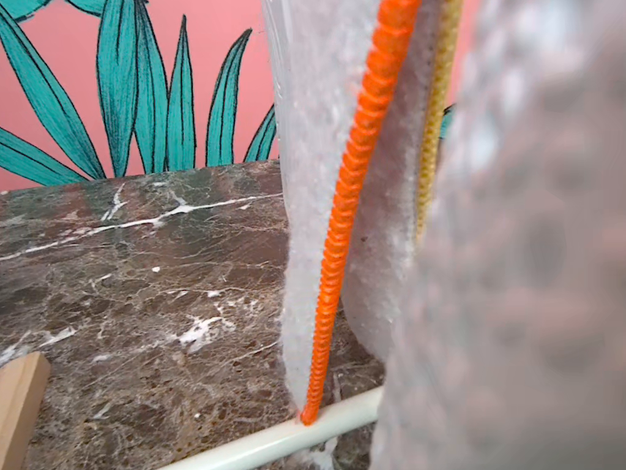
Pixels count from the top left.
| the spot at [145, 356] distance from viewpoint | 261mm |
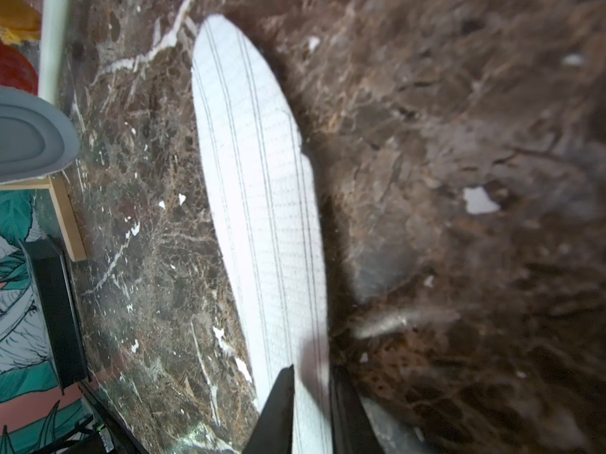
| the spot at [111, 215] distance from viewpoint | 243mm |
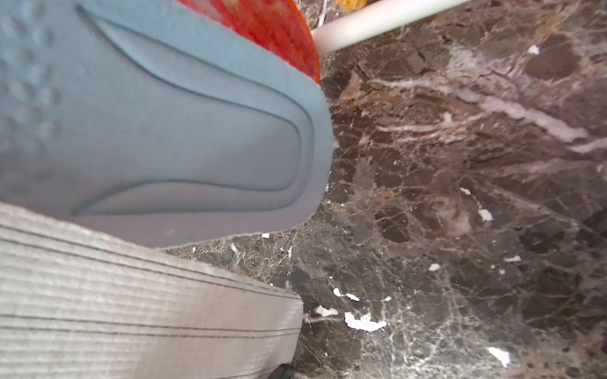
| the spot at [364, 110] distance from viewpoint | 205mm |
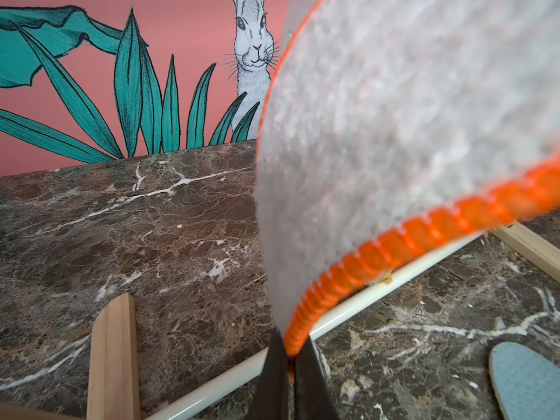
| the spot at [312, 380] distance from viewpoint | 67mm |
